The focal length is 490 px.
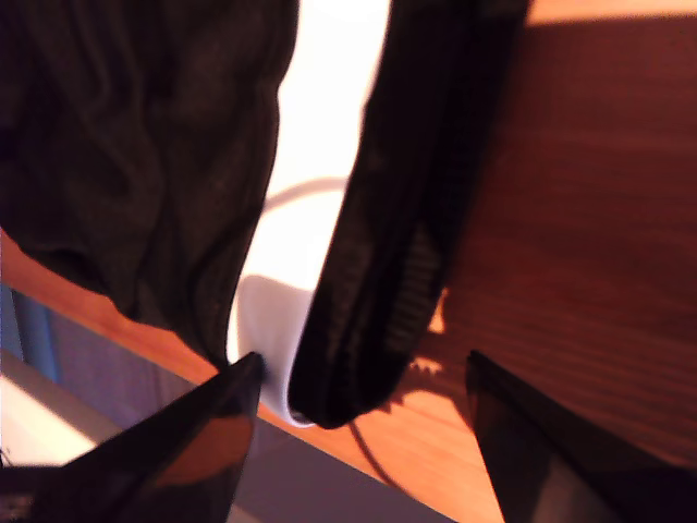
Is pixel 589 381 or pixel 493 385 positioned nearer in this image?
pixel 493 385

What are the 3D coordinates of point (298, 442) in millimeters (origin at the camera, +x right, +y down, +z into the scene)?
(-25, 81, 222)

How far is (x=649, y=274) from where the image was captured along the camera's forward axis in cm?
12.8

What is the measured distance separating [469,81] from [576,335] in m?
0.08

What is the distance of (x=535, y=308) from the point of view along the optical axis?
147 millimetres

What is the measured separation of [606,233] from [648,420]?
0.05 m

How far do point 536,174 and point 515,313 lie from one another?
4.2 centimetres

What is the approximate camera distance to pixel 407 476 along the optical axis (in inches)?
7.45

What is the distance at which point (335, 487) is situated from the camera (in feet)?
0.70

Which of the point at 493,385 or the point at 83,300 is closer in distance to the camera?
the point at 493,385

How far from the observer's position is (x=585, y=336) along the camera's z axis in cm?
14.1

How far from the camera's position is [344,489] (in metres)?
0.21

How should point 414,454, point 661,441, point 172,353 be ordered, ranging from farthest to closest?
1. point 172,353
2. point 414,454
3. point 661,441

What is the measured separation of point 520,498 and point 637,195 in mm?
82

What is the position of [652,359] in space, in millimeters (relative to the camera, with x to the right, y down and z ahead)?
(79, 26, 132)

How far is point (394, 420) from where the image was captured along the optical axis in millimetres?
187

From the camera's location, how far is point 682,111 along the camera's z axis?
0.12m

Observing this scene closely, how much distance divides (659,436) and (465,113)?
0.10m

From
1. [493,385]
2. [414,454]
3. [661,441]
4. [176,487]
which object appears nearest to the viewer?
[176,487]

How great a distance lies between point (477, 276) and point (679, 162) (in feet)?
0.20

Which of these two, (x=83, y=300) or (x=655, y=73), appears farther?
(x=83, y=300)

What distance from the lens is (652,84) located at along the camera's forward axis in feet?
0.39

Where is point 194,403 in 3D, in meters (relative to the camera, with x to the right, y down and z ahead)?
(-0.026, 0.023, 0.081)
